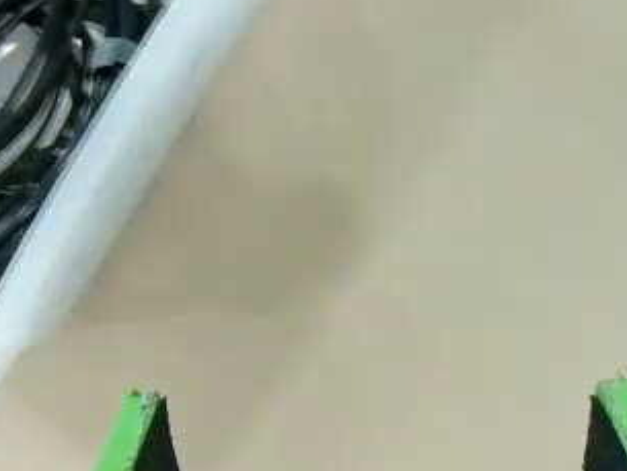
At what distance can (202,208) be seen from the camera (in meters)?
0.358

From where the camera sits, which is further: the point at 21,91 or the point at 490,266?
the point at 490,266

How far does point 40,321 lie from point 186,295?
0.073 meters

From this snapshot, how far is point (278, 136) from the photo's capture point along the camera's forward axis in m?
0.354

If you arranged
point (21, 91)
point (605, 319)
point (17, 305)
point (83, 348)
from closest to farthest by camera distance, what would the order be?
point (17, 305) → point (21, 91) → point (605, 319) → point (83, 348)

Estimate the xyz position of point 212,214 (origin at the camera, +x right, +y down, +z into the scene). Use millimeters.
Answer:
(-49, -10, 357)

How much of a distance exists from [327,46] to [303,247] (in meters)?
0.098

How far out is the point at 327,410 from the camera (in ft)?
1.146

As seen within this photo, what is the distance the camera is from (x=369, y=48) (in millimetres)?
350

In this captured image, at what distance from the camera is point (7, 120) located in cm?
29.0

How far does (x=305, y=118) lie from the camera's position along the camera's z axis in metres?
0.353

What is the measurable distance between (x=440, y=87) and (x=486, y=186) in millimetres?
52

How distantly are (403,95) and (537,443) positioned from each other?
0.179 meters

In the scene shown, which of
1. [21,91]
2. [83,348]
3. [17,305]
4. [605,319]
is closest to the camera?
[17,305]

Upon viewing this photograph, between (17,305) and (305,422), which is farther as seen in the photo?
(305,422)

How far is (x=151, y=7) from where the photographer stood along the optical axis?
30.7 centimetres

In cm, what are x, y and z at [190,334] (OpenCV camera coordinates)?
(-6.0, 4.8, 35.7)

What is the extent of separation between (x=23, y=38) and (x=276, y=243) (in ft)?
0.556

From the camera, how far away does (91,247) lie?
32.9 centimetres

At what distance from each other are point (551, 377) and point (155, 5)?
0.251 metres

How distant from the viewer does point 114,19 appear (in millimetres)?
285

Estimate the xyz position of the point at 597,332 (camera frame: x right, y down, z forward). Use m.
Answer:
(0.135, 0.047, 0.336)
